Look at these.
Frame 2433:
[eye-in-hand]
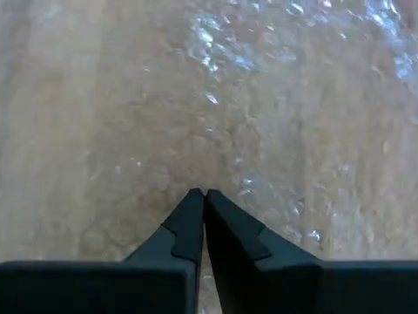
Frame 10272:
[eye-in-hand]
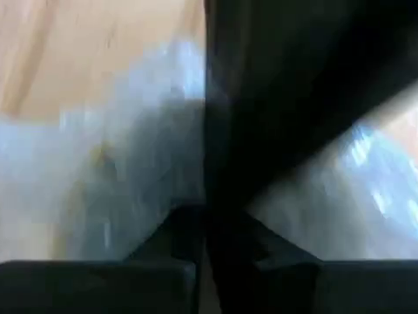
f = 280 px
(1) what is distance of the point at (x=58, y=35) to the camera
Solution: 15.7 cm
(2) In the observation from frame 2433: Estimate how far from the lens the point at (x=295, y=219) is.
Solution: 10.9 cm
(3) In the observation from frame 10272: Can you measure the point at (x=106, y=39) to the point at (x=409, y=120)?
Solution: 20.9 cm
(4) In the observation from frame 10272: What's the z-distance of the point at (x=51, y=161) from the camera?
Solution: 14.4 cm
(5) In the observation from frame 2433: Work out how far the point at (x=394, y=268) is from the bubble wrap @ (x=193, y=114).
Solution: 8.3 cm
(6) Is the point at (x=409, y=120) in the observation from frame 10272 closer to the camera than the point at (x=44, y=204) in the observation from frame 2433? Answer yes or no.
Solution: no
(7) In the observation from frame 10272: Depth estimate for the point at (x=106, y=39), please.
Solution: 16.4 cm
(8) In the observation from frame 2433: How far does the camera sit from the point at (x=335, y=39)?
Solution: 12.1 cm
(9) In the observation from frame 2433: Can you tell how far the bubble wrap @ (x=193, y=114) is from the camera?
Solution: 11.0 cm
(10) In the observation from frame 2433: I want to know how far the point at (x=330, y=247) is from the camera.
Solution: 10.9 cm
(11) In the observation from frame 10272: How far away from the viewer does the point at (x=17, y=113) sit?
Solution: 15.0 cm
